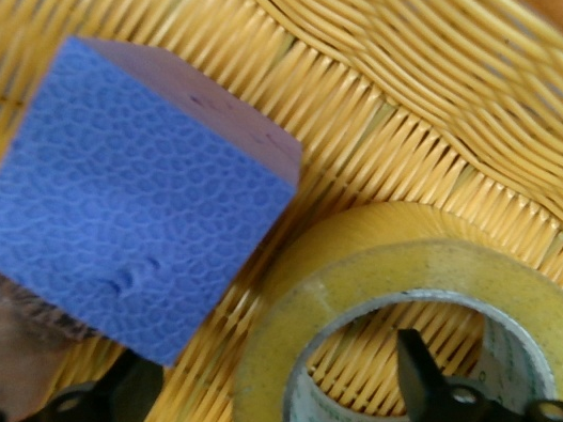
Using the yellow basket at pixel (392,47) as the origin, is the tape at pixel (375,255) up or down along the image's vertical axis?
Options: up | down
down
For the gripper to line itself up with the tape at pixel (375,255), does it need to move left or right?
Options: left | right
right
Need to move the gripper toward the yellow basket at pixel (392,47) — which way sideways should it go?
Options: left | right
right
